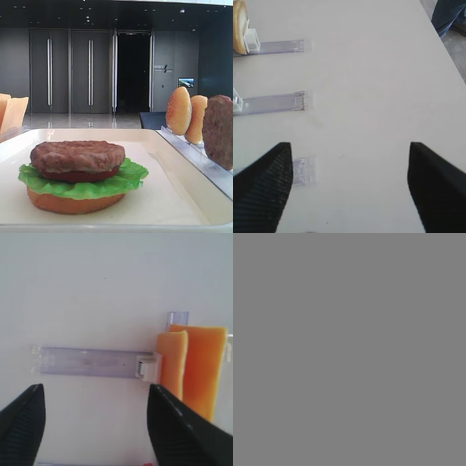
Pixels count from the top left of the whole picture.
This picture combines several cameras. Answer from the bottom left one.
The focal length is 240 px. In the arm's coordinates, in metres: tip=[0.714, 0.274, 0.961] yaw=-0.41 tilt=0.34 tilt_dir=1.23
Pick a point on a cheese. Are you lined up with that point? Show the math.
Cheese: pixel (191, 366)
Spot straight below the gripper: (97, 356)
Offset right in the image ≈ 0.088 m
Offset up in the image ≈ -0.002 m
Image right, in the arm's axes = (cos(yaw), sin(yaw)) = (cos(-0.41), sin(-0.41)) = (0.917, -0.399)
Image up, in the arm's axes = (-sin(yaw), cos(yaw)) = (0.399, 0.917)
Move = offset right × image right + offset up × image up = 0.088 × (0.917, -0.399) + (-0.002) × (0.399, 0.917) = (0.080, -0.037) m
New position = tip + move = (0.714, 0.274) + (0.080, -0.037) = (0.794, 0.237) m
Distance to move = √(0.080² + (-0.037)²) = 0.088 m
Lined up (within 0.02 m)? 0.088 ≥ 0.02, so no
